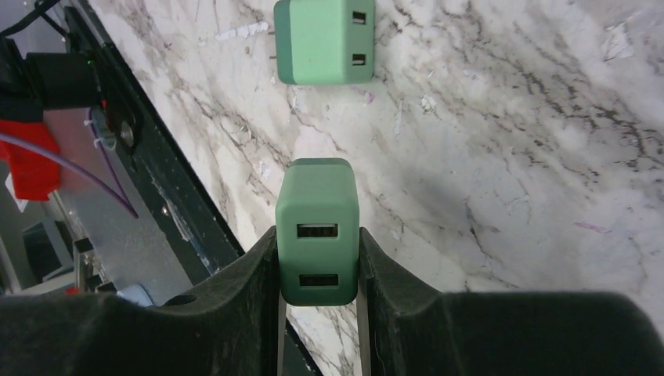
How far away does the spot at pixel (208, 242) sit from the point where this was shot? roughly 13.7 inches
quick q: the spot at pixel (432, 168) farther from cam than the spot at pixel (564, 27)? yep
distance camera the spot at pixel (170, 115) roughly 13.0 inches
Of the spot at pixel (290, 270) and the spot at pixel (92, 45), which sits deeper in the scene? the spot at pixel (92, 45)
